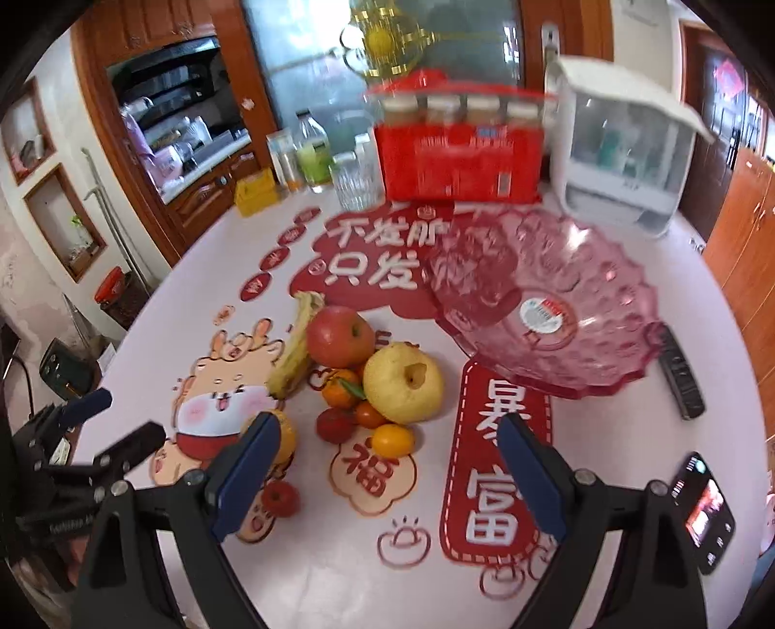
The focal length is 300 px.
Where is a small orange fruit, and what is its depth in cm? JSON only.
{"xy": [340, 396], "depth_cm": 27.0}
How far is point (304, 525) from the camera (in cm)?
22.3
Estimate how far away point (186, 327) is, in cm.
40.9
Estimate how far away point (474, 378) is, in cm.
29.2
